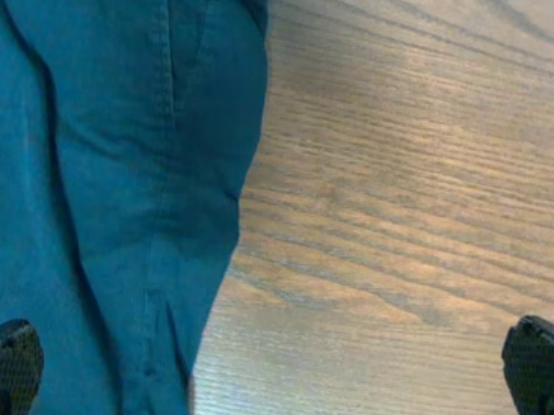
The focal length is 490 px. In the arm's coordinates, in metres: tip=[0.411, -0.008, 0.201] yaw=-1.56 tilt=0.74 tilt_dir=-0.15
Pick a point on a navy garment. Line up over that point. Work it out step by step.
Navy garment: at (27, 67)
Spot straight below the gripper: (223, 318)
Offset right in the picture ≈ -0.106 m
Offset up in the picture ≈ 0.122 m
Picture right, in the arm's axes = (cos(yaw), sin(yaw)) = (cos(-1.56), sin(-1.56)) = (0.011, -1.000)
Picture up, in the arm's axes = (-sin(yaw), cos(yaw)) = (1.000, 0.011)
Move = offset right · picture right + offset up · picture up = -0.106 · (0.011, -1.000) + 0.122 · (1.000, 0.011) = (0.121, 0.107) m
Goal = tip + move = (0.411, -0.008) + (0.121, 0.107) = (0.532, 0.099) m
Distance to move = √(0.121² + 0.107²) = 0.162 m
Lined up before moving (within 0.02 m)? 0.162 ≥ 0.02, so no
